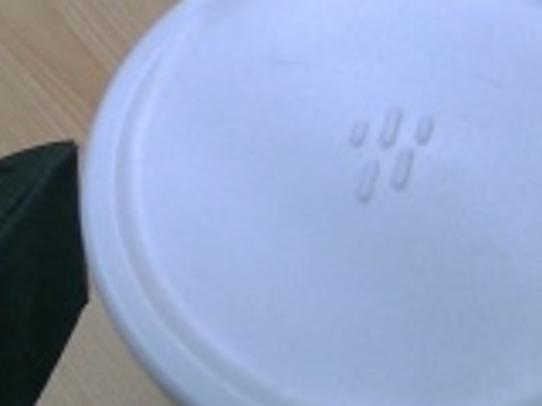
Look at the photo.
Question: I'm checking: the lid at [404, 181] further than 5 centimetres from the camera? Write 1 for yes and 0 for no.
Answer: 1

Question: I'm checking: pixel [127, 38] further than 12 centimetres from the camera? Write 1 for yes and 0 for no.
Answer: 1

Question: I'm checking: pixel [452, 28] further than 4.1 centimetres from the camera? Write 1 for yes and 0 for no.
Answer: 1

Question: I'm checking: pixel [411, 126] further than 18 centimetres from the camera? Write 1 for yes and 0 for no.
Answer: 0

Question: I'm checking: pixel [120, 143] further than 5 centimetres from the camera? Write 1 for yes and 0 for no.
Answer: 1

